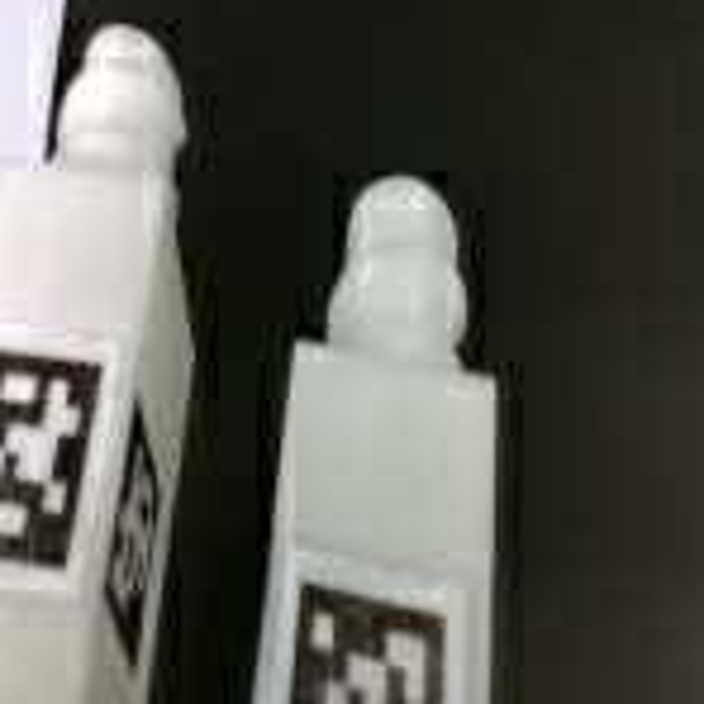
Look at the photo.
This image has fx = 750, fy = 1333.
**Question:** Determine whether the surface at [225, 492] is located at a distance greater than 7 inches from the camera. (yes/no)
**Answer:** No

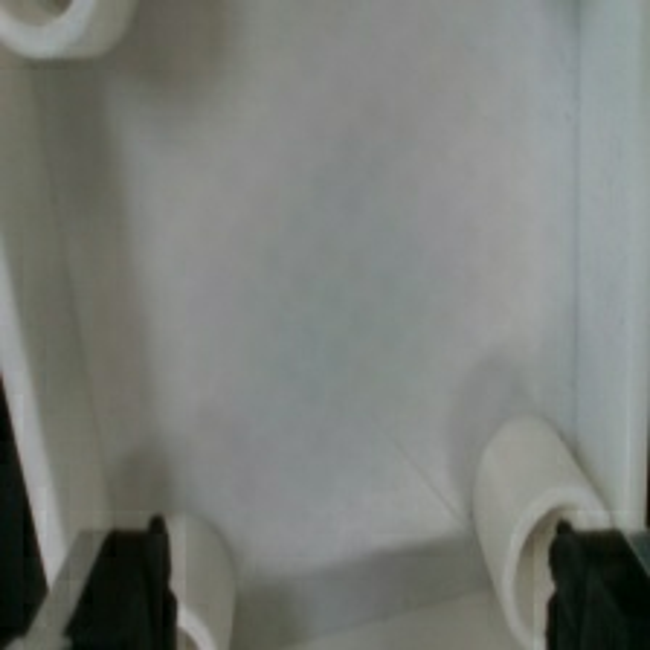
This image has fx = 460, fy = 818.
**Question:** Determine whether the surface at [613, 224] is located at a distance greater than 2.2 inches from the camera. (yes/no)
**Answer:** Yes

